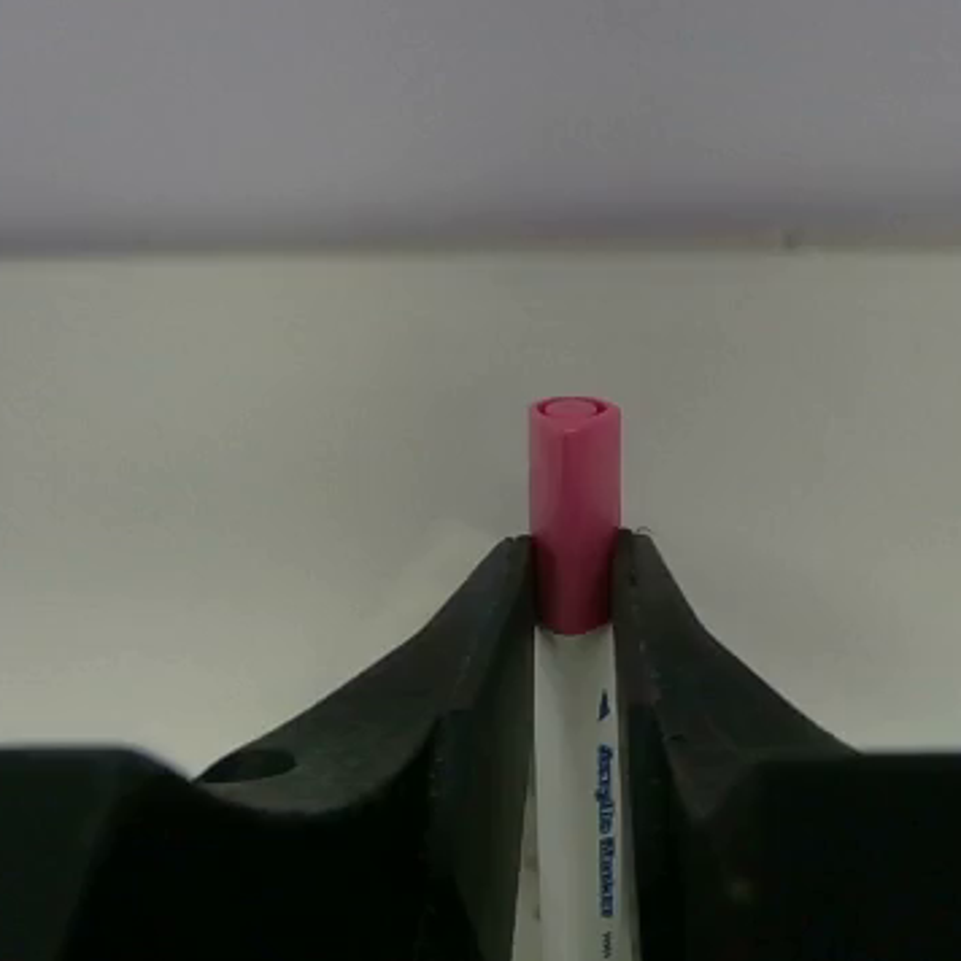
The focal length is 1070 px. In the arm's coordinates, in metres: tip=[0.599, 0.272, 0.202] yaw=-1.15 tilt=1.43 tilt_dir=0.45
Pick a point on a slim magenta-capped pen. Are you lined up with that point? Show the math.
Slim magenta-capped pen: at (573, 430)
Going straight down, the gripper lands at: (575, 564)
Error right in the picture: about 0.005 m
Error up in the picture: about 0.006 m
Picture right, in the arm's axes = (cos(yaw), sin(yaw)) = (cos(-1.15), sin(-1.15)) = (0.408, -0.913)
Picture up, in the arm's axes = (-sin(yaw), cos(yaw)) = (0.913, 0.408)
Move = error right * picture right + error up * picture up = 0.005 * (0.408, -0.913) + 0.006 * (0.913, 0.408) = (0.008, -0.002) m
New position = tip + move = (0.599, 0.272) + (0.008, -0.002) = (0.607, 0.270) m
Distance to move = sqrt(0.008^2 + (-0.002)^2) = 0.008 m
Lined up (within 0.02 m)? 0.008 < 0.02, so yes
